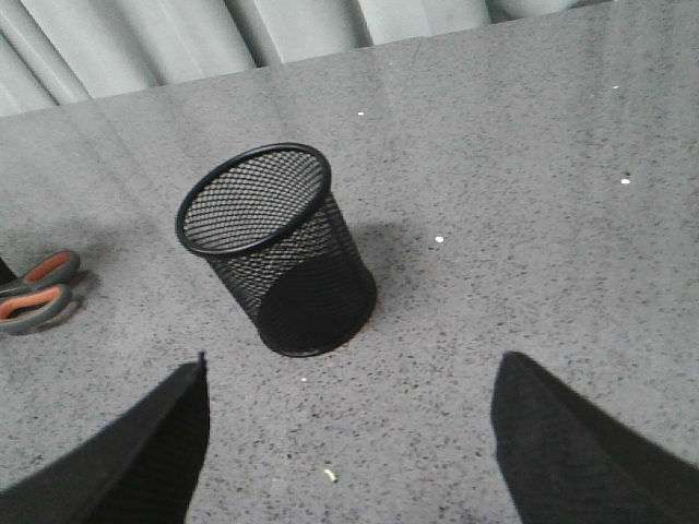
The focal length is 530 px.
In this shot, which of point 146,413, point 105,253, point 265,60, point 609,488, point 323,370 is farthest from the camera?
point 265,60

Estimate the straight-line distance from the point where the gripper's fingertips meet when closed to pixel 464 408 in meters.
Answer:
0.167

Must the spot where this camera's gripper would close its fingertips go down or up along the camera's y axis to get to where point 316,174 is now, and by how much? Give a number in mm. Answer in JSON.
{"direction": "up", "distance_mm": 76}

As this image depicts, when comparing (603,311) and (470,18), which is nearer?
(603,311)

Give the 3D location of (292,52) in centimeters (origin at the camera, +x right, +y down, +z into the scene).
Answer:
(-7.3, -23.6, 64.0)

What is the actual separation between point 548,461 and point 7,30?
85.8 centimetres

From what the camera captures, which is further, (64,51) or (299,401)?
(64,51)

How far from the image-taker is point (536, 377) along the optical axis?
0.323ft

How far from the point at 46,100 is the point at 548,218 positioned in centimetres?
76.1

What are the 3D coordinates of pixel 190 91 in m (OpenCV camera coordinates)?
(-0.205, -0.200, 0.674)

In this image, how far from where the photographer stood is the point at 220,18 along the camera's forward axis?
2.082ft

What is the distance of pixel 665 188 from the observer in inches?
12.91

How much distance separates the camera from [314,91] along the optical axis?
1.877 feet

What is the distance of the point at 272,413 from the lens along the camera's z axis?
0.301 m

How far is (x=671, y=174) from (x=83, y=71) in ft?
2.344

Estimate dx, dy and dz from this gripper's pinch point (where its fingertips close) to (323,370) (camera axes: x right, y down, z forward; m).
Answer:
(-0.018, 0.038, 0.194)

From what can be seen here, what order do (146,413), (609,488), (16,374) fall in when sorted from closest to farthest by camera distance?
1. (609,488)
2. (146,413)
3. (16,374)

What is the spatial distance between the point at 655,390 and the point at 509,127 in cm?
23.8

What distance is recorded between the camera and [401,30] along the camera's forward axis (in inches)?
23.27

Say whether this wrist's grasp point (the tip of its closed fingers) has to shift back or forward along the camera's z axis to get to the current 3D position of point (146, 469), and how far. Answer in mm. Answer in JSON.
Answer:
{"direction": "back", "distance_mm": 37}

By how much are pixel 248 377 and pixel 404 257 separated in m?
0.126

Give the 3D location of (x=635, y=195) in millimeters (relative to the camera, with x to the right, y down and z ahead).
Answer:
(173, -34, 331)

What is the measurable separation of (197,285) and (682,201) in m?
0.327

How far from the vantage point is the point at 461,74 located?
501 millimetres

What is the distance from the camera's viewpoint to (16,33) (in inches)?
27.81

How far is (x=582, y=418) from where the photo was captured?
0.084 metres
